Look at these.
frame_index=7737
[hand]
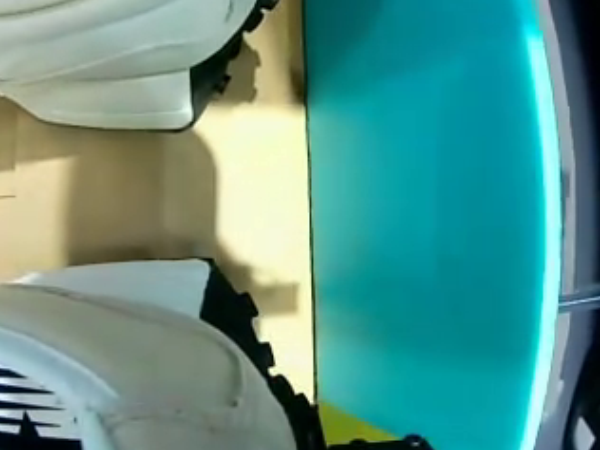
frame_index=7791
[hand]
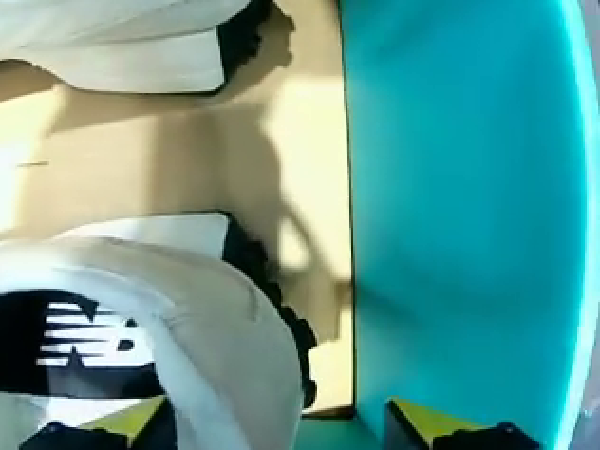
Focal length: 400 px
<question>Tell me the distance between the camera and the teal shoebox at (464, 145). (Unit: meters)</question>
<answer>0.107 metres</answer>
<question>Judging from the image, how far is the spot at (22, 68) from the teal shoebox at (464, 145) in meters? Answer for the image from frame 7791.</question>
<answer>0.201 metres</answer>
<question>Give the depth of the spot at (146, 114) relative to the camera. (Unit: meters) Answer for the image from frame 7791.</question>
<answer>0.173 metres</answer>
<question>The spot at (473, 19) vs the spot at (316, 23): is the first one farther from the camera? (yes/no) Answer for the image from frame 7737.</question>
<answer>no</answer>
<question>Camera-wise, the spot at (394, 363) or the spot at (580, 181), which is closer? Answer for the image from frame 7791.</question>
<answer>the spot at (580, 181)</answer>
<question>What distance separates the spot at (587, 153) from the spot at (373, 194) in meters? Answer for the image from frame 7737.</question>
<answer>1.908 metres</answer>
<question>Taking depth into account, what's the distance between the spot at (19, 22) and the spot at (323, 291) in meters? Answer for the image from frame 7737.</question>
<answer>0.166 metres</answer>
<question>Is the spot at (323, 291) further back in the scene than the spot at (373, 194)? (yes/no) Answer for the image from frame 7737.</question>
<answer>yes</answer>
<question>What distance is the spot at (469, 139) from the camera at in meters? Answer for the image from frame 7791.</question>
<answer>0.105 metres</answer>
